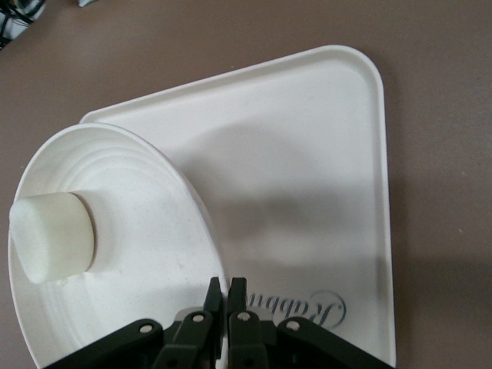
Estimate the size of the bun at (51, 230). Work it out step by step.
Real size ~ 6.2 cm
Opposite edges: (40, 195), (66, 277)
Size in pixels = sqrt((66 - 40)**2 + (277 - 195)**2) = 86 px
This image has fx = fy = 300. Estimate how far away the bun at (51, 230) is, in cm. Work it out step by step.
Depth = focal length * real size / size in pixels = 300 * 6.2 / 86 = 21.6 cm
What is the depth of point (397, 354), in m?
0.180
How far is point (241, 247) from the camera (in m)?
0.232
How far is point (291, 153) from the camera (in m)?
0.209
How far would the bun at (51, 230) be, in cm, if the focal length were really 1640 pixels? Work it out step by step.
Depth = focal length * real size / size in pixels = 1640 * 6.2 / 86 = 118.2 cm
